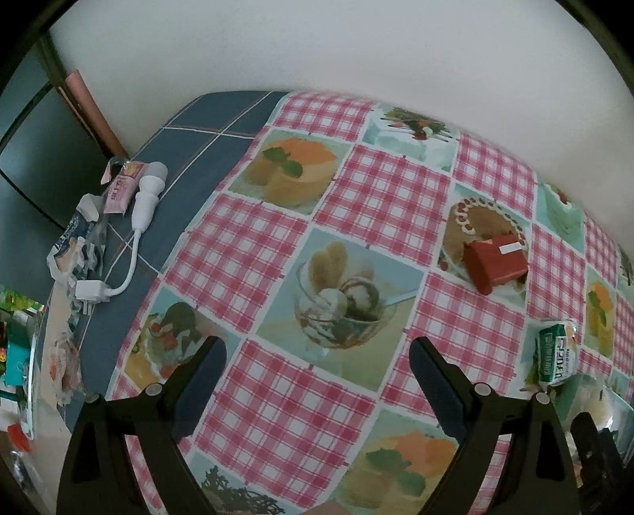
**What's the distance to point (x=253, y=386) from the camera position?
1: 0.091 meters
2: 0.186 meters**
2

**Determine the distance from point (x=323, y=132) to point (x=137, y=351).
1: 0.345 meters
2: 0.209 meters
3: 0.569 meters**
1

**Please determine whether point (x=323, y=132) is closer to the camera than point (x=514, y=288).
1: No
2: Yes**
1

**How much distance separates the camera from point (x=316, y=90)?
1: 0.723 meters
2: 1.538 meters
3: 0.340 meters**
3

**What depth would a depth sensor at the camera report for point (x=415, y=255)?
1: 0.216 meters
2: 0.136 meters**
1

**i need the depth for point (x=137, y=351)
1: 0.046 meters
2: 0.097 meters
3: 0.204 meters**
3

